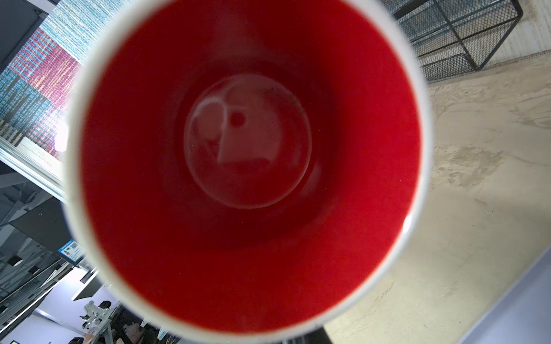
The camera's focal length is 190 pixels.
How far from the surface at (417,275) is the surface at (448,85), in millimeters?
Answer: 494 millimeters
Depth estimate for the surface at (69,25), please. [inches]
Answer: 22.4 inches
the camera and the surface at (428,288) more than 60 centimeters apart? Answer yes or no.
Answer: no
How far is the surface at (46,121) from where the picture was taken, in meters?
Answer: 0.604 meters
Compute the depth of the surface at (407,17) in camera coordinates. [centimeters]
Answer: 52.1 centimeters
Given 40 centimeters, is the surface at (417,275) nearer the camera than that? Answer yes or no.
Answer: yes
